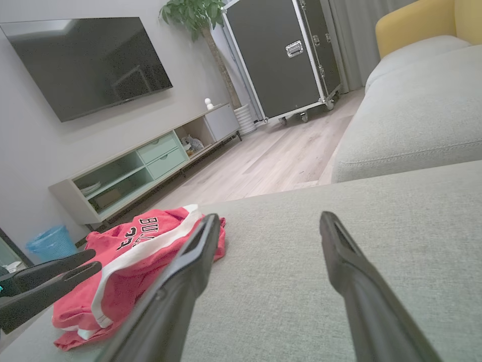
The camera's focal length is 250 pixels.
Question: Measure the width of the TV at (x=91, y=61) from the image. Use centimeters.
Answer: about 73 cm

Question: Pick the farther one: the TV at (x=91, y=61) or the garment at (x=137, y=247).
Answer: the TV

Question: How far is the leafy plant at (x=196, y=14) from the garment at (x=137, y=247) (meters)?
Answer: about 3.42 m

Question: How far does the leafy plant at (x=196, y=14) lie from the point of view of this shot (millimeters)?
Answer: about 2807 mm

